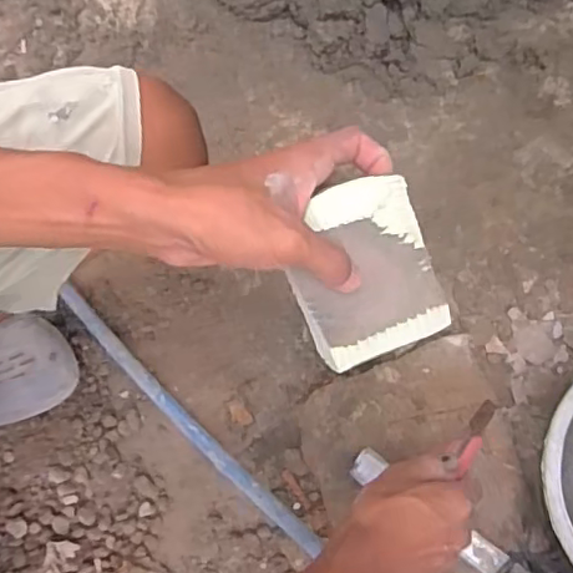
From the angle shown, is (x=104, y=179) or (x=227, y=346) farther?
(x=227, y=346)

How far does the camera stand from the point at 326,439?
70.1cm

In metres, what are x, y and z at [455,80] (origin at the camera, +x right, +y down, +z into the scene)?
(0.214, -0.257, 0.901)

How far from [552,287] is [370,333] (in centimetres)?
45.2

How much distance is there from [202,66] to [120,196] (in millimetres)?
553

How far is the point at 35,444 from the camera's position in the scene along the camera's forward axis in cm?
79.9

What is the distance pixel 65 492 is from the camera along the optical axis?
30.84 inches

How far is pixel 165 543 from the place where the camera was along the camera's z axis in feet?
2.50

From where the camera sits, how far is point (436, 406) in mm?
714

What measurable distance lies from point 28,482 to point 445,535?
488mm

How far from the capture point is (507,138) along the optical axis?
888 millimetres

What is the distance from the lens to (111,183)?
375 mm

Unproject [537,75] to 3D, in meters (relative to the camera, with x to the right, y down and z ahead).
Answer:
(0.322, -0.267, 0.910)

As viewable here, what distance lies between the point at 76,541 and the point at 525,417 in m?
0.51

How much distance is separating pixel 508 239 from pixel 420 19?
301 millimetres

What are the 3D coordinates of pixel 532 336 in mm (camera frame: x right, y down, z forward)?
(278, 58, 785)

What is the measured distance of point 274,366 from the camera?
78.7 cm

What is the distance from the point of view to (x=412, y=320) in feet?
1.47

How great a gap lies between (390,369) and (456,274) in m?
0.16
